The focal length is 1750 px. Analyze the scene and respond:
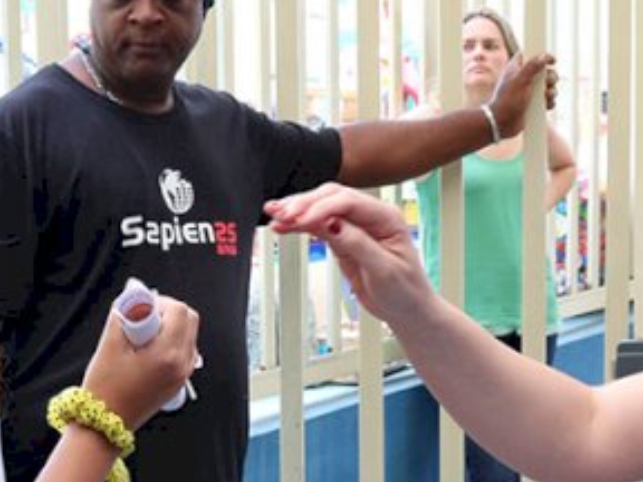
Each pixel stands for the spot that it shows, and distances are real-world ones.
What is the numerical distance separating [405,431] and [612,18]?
209 cm

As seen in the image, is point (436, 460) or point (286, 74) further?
point (436, 460)

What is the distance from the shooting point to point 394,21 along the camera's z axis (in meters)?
5.11

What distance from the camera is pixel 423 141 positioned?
3.37m

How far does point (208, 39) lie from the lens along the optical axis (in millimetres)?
3663

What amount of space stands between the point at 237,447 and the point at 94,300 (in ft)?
1.29

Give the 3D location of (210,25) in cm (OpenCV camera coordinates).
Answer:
(-23, -45, 366)

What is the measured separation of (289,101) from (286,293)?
389 millimetres

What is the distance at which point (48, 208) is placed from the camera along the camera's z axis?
9.89 ft

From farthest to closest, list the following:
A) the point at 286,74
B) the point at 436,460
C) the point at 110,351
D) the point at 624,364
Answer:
the point at 436,460, the point at 286,74, the point at 624,364, the point at 110,351

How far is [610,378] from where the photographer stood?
3.24 metres

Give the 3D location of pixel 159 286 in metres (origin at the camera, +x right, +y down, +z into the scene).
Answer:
(-0.28, 0.08, 3.06)

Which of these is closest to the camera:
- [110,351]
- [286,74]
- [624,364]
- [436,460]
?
[110,351]

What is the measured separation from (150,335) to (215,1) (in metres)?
1.64

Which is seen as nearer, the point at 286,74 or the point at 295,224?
the point at 295,224

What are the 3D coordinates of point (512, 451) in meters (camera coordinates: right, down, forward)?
(0.22, 0.25, 2.03)

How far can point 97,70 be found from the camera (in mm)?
3128

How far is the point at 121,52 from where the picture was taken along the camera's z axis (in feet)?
10.1

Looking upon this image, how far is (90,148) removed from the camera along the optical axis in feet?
9.97

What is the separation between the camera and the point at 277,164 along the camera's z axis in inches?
132

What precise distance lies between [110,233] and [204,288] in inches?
8.1

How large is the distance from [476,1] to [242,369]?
9.98ft

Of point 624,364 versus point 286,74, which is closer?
point 624,364
